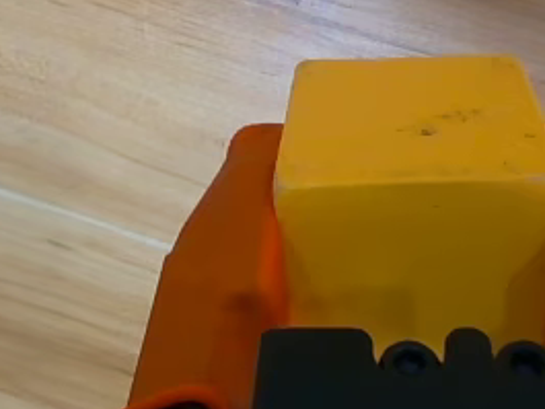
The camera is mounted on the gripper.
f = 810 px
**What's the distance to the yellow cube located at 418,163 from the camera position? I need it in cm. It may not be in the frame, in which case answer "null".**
roughly 11.6 cm

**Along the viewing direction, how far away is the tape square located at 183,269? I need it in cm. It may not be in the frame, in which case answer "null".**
null

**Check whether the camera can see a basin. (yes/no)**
no

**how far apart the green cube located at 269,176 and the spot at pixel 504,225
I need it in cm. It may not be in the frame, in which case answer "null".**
null

